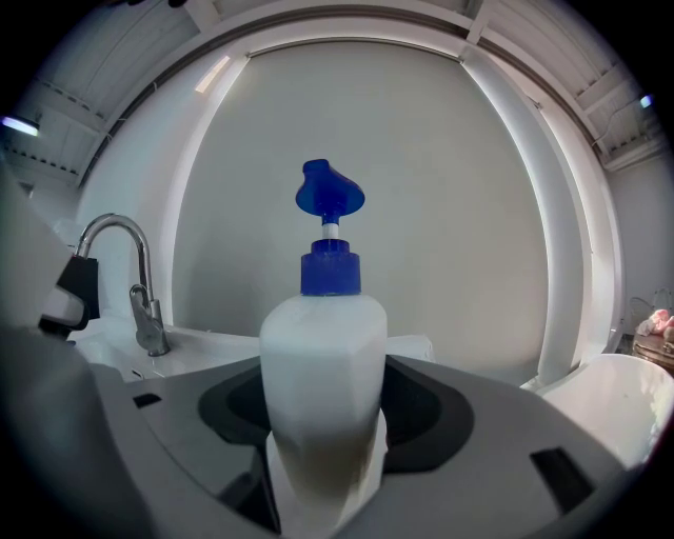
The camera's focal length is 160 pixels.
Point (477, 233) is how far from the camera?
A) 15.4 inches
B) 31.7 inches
A)
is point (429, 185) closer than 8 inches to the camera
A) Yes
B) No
B)
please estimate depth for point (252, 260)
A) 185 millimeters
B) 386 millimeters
B)
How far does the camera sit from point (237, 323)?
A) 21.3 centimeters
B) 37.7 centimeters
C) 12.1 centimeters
B)
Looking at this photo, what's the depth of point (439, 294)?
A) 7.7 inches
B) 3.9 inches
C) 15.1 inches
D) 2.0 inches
C)
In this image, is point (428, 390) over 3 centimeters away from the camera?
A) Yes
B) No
A)
